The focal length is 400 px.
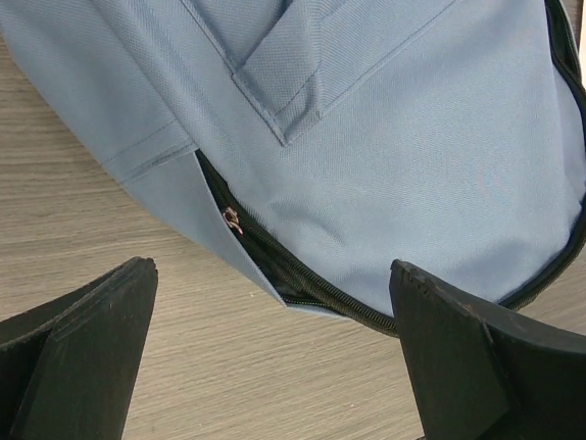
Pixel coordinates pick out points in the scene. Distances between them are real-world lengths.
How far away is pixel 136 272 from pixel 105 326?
2.5cm

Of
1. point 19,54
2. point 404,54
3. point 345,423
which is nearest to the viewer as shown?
point 19,54

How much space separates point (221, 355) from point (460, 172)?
0.205m

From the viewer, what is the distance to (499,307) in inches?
3.86

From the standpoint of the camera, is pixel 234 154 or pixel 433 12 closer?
pixel 234 154

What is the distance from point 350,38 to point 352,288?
0.132 metres

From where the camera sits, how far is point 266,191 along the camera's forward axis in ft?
0.644

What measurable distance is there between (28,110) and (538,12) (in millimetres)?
325

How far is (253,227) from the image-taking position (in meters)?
0.199

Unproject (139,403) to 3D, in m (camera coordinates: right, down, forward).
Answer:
(-0.105, 0.125, 0.269)

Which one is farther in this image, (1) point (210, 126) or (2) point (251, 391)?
(2) point (251, 391)

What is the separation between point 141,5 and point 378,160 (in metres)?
0.134

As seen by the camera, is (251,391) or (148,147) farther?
(251,391)

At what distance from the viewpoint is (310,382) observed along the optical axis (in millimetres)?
327

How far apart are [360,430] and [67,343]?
0.332m

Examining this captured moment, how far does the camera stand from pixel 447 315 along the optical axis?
0.331ft

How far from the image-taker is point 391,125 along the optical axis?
217 mm

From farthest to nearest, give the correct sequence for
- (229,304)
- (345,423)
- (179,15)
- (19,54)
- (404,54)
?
(345,423)
(229,304)
(404,54)
(19,54)
(179,15)

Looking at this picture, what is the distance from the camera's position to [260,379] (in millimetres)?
307

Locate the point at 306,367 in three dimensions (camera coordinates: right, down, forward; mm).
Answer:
(11, 119, 323)

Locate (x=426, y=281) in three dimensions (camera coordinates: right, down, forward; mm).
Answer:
(39, 18, 117)

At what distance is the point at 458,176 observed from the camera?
0.242 m

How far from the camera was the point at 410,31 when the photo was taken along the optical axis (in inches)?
8.57
